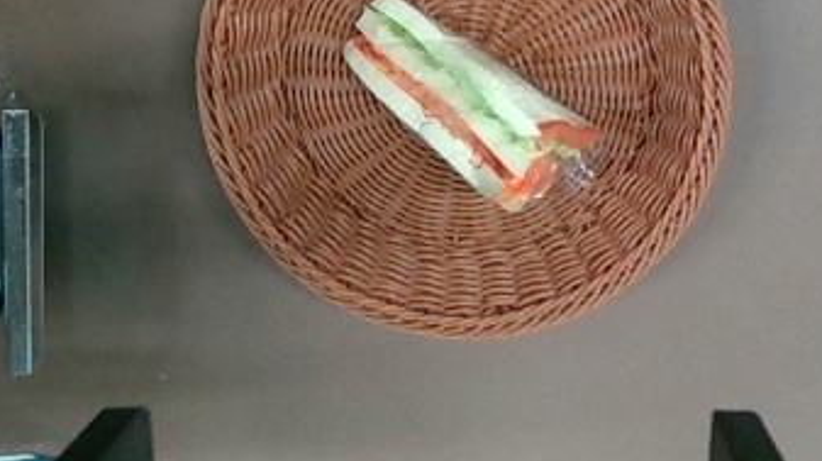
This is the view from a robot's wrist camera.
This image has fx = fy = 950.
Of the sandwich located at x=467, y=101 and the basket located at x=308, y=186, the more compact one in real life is the sandwich.
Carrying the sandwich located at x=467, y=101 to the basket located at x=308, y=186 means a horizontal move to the left in the frame.
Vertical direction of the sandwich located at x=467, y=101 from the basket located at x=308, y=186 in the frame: up
